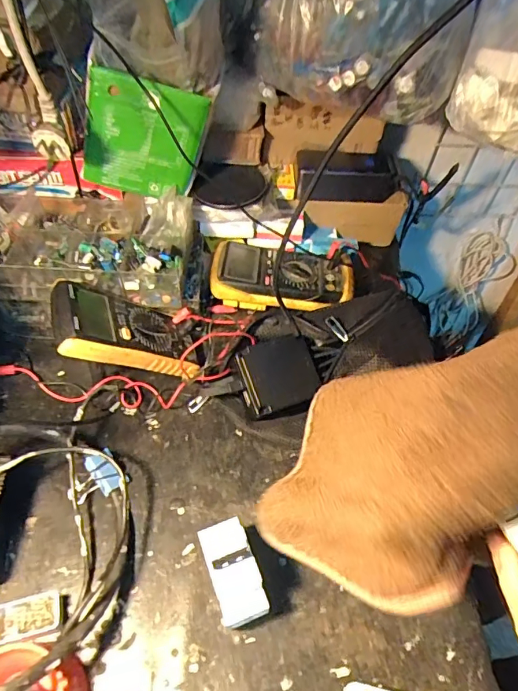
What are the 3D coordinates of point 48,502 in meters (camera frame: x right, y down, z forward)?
(-0.212, 0.158, 0.465)

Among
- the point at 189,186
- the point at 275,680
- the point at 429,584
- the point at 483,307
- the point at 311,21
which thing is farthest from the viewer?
the point at 483,307

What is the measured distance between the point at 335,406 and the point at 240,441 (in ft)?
0.631

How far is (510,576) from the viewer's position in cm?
24.2

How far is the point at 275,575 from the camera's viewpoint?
43.2 centimetres

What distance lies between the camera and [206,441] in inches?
19.97

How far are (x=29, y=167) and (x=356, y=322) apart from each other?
46.7cm

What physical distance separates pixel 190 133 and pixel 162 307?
200 mm

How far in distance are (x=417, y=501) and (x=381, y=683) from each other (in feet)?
0.817

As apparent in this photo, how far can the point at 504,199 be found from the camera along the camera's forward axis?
82.4 centimetres

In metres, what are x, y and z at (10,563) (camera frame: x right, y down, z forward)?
(-0.231, 0.203, 0.429)

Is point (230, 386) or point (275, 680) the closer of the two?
point (275, 680)

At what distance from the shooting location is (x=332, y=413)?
343mm

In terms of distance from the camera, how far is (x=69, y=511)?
0.463m

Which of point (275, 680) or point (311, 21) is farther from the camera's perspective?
point (311, 21)

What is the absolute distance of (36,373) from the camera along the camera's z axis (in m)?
0.554

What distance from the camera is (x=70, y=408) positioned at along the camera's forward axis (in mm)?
528

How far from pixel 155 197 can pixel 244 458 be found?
340 mm

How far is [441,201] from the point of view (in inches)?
31.94

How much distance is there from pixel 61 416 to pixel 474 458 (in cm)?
44.7

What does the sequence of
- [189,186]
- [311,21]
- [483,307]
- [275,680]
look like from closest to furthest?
[275,680] → [311,21] → [189,186] → [483,307]

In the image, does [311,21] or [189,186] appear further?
[189,186]

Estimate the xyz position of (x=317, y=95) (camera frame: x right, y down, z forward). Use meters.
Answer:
(0.066, -0.286, 0.527)
